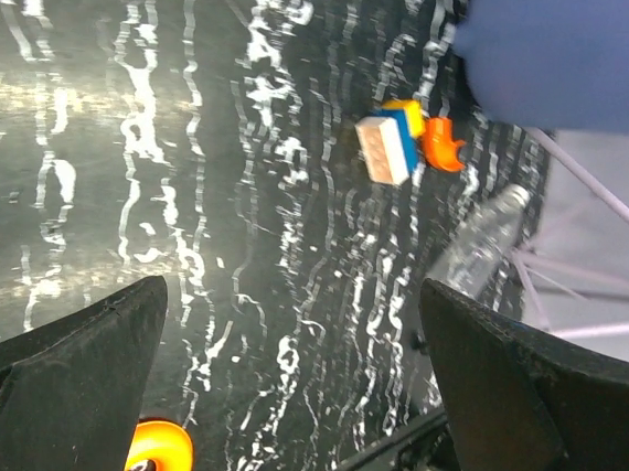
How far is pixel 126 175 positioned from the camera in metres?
0.290

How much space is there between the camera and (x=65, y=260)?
27.6 centimetres

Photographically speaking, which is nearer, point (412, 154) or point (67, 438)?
point (67, 438)

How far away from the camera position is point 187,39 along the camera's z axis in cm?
29.7

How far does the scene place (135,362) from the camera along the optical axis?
11.9cm

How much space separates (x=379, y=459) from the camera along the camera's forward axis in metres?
0.599

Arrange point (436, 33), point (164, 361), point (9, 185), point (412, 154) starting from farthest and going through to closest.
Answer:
point (436, 33) → point (412, 154) → point (164, 361) → point (9, 185)

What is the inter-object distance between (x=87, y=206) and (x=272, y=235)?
156mm

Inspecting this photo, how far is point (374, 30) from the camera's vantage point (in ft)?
1.360

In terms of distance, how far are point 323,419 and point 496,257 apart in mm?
299

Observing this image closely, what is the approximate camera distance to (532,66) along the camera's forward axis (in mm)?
438

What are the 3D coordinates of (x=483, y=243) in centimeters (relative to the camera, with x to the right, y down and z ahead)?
(22.1, 1.0, 57.1)

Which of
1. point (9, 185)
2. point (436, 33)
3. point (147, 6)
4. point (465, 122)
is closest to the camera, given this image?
point (9, 185)

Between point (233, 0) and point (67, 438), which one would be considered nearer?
point (67, 438)

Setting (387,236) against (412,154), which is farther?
(387,236)

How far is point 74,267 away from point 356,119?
282 mm

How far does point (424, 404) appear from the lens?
646mm

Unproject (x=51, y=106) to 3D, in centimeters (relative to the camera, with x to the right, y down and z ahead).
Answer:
(-15.8, -7.8, 25.2)

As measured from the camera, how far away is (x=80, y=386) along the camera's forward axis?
0.292 feet

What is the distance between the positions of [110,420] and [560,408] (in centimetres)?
9.8

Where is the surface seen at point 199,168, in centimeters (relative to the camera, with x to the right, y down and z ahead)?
(-8.7, -5.1, 32.5)

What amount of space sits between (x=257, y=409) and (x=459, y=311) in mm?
352

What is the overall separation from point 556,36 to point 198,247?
0.378 metres
